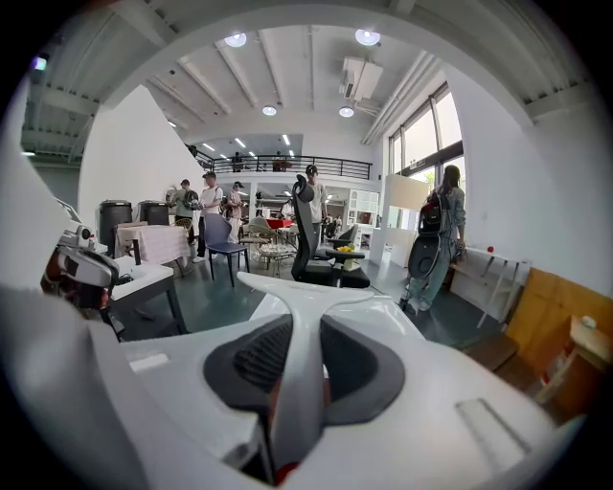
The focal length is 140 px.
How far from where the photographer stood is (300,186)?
104.5cm

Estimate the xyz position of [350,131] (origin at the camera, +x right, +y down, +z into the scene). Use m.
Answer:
(1.763, -4.635, 5.033)

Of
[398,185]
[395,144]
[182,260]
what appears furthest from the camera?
[395,144]

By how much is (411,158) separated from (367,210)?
211.5 cm

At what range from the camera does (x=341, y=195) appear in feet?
18.013

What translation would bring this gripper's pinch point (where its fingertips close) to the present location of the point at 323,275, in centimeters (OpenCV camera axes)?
(11.5, 17.2, 87.8)

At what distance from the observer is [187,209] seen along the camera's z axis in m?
2.868

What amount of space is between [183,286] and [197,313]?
604mm

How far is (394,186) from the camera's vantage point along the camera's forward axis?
8.306ft

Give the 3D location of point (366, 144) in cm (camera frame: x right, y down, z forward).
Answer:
(247.0, -412.7, 518.1)

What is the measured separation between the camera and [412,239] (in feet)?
8.977

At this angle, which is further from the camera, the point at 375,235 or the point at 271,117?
the point at 271,117

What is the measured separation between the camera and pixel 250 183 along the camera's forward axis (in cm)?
540.7

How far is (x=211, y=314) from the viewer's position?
3.394 feet

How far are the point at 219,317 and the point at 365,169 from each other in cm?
660.4

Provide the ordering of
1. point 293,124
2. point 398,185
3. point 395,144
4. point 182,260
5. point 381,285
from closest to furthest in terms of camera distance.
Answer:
point 182,260 → point 381,285 → point 398,185 → point 395,144 → point 293,124

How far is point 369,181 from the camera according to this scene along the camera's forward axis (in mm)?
5241

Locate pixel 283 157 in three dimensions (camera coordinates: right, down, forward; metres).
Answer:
(-0.990, -3.572, 5.501)

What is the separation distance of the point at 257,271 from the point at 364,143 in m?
6.364

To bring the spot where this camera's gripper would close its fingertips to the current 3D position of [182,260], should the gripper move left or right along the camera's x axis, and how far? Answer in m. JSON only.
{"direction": "left", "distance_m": 1.579}

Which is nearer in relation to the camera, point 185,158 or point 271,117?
point 185,158

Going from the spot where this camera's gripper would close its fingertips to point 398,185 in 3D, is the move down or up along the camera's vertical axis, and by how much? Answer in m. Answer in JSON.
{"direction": "up", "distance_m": 1.214}

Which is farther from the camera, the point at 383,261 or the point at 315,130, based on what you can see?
the point at 315,130

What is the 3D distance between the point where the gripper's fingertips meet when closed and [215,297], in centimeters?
159.6

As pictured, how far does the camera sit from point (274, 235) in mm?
2306

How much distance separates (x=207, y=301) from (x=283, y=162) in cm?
579.3

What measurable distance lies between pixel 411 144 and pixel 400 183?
227.9cm
